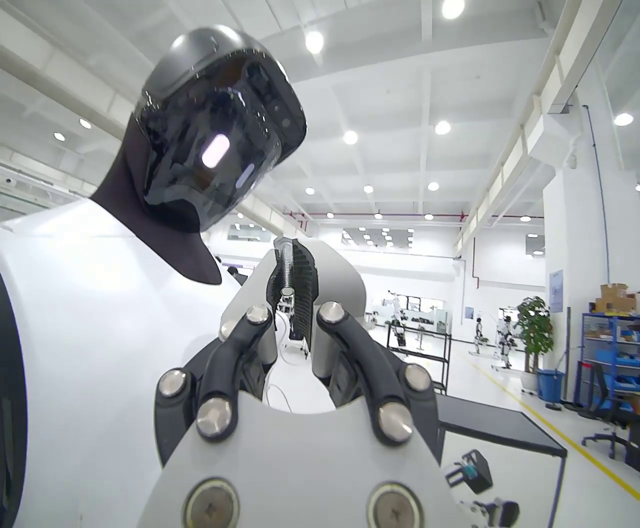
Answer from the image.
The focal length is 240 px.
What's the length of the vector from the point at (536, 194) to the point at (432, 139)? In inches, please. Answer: About 114.8 inches apart.
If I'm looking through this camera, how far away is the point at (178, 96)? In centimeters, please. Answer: I'd say 23.3 centimeters.
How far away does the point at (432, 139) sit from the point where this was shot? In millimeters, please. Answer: Looks like 4759 millimeters.
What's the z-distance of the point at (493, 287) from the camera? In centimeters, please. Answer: Roughly 641.1 centimeters.
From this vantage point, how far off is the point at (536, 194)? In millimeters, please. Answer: 5144 millimeters, roughly.
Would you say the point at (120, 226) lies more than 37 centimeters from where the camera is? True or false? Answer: false
